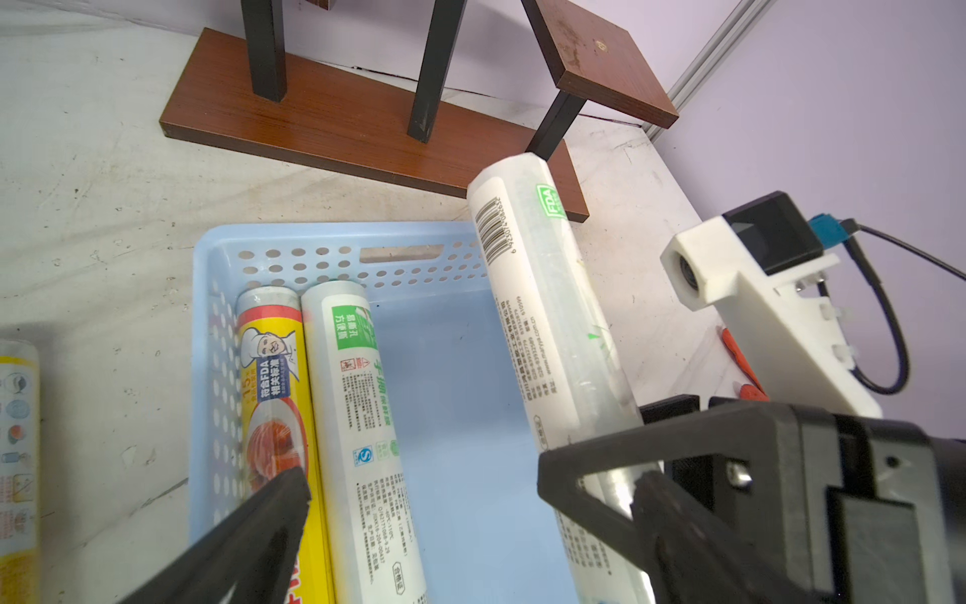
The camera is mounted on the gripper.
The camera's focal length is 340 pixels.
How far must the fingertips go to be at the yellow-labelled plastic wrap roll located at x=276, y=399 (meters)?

Distance is 0.169 meters.

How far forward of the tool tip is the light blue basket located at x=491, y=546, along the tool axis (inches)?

Around 3.3 inches forward.

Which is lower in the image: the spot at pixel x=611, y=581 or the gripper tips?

The spot at pixel x=611, y=581 is lower in the image.

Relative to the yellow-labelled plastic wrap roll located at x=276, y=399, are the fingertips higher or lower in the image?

The fingertips are lower in the image.

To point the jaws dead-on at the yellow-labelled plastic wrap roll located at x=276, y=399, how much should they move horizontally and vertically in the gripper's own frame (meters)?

You'd move 0.123 meters to the left and 0.059 meters down.

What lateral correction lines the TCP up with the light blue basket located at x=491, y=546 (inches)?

Approximately 0.4 inches to the right.

